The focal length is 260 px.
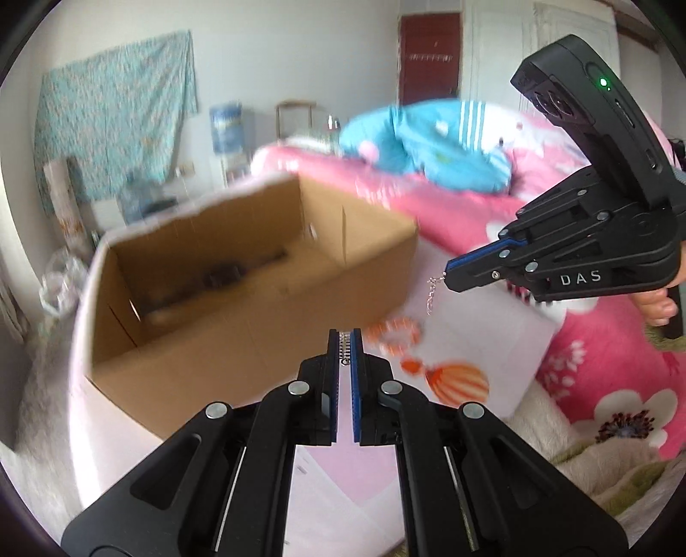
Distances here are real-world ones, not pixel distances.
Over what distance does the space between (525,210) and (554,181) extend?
537mm

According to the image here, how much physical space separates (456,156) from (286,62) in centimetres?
200.6

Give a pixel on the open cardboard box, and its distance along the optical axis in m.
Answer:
[240, 295], 0.318 m

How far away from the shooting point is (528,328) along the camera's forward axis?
0.271 m

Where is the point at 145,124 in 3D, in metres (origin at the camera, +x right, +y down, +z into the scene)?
(-1.387, -1.036, 1.212)

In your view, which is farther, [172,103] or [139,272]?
[172,103]

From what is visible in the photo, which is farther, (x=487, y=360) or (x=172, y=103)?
(x=172, y=103)

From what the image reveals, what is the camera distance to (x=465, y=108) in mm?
635

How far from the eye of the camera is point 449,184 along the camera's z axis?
566mm

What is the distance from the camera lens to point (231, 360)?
0.164m

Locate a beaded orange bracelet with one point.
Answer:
(396, 336)

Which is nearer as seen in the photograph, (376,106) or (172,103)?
(172,103)

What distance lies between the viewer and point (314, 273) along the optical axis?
1.164 ft

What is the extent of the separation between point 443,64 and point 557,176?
2.630 metres

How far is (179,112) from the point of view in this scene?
1344 millimetres

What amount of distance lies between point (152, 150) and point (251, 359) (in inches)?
77.82

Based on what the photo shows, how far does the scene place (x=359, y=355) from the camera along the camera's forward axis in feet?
0.314

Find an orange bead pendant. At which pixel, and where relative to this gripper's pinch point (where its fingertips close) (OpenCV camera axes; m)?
(411, 366), offset (0.065, 0.057, 0.112)

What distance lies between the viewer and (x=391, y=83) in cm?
244.6

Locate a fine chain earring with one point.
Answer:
[433,287]

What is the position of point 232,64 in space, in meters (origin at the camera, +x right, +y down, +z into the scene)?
(-0.856, -1.584, 1.392)
